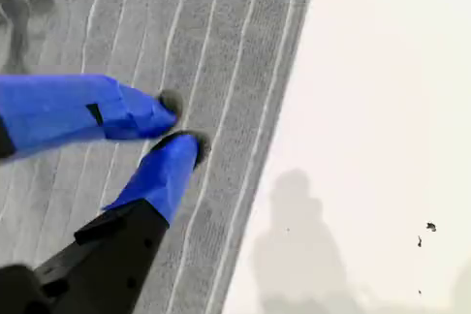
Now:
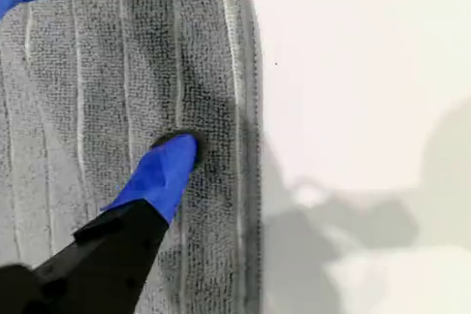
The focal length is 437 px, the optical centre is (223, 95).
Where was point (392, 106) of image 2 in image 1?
[384, 46]
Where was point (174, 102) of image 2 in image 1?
[245, 25]
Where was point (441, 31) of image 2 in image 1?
[422, 5]
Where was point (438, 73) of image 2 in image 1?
[415, 29]
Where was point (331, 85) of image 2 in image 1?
[350, 29]
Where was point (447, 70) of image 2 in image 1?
[420, 28]
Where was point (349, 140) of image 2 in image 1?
[352, 64]
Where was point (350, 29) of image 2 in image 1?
out of view
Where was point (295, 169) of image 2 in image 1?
[312, 79]
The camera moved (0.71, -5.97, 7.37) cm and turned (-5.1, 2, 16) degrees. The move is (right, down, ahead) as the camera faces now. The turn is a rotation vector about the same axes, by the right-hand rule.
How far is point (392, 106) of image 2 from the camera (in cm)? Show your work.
Same point in image 1: (384, 46)
Lens distortion: small
Corrected for the turn = (384, 46) rotated by (5.1, -2, -16) degrees = (345, -34)
Disparity in y = -34 − 106 = -140 px
Pixels from centre = -34 − 95 = -129 px
Depth = (focal length × move down − pixels from centre × move ahead) ÷ disparity = (437 × (-5.97) − (-129) × 7.37) ÷ (-140) = (-2608.89 − (-950.73)) ÷ (-140) = -1658.16 ÷ (-140) = 11.8 cm
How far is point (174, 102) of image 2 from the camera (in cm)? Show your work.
Same point in image 1: (245, 25)
Lens distortion: small
Corrected for the turn = (245, 25) rotated by (5.1, -2, -16) degrees = (204, -16)
Disparity in y = -16 − 102 = -118 px
Pixels from centre = -16 − 95 = -111 px
Depth = (focal length × move down − pixels from centre × move ahead) ÷ disparity = (437 × (-5.97) − (-111) × 7.37) ÷ (-118) = (-2608.89 − (-818.07)) ÷ (-118) = -1790.82 ÷ (-118) = 15.2 cm
